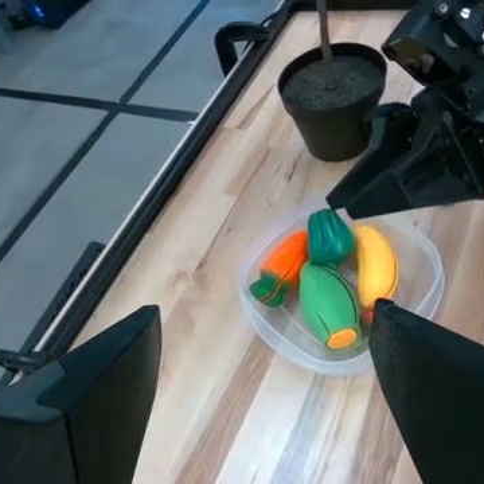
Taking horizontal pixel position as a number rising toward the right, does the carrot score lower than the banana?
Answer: yes
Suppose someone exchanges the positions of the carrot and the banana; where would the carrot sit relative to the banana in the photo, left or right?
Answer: right
